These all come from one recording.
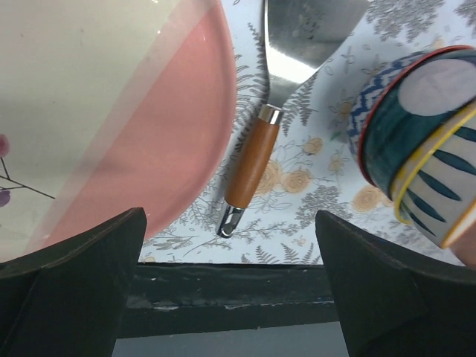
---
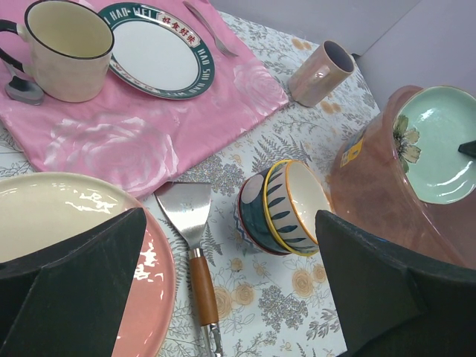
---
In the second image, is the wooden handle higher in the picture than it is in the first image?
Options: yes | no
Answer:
no
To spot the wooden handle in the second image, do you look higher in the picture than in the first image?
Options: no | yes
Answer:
no
